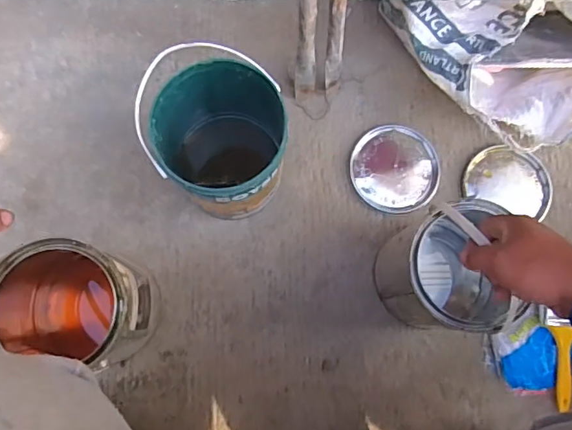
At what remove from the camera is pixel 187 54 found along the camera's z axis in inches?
33.60

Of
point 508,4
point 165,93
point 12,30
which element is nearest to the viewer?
point 165,93

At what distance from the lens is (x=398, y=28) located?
814 millimetres

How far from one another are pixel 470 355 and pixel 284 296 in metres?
0.31

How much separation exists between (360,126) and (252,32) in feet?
0.80

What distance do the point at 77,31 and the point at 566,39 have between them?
81.6 centimetres

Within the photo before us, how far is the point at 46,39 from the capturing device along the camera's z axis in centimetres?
84.2

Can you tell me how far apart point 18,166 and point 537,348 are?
0.88 meters

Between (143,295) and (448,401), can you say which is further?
(448,401)

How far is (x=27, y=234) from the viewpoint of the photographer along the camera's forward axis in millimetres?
779

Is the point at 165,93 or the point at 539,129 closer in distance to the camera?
the point at 165,93

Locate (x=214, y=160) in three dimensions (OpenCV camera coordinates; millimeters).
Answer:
(-117, -89, 812)

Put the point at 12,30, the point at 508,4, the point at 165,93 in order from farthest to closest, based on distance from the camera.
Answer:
the point at 12,30 > the point at 508,4 > the point at 165,93

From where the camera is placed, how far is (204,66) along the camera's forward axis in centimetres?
63.0

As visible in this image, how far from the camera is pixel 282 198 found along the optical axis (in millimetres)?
803

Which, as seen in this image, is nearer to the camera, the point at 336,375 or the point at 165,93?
the point at 165,93

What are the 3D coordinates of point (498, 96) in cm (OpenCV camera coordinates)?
(35.9, -19.9, 83.1)

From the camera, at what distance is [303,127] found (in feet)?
2.70

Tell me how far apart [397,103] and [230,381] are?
53.1 centimetres

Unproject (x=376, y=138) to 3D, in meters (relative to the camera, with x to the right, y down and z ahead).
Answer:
(0.151, -0.126, 0.823)

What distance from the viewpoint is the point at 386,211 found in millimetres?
811

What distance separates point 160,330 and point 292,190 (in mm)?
302

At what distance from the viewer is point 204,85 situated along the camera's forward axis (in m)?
0.65
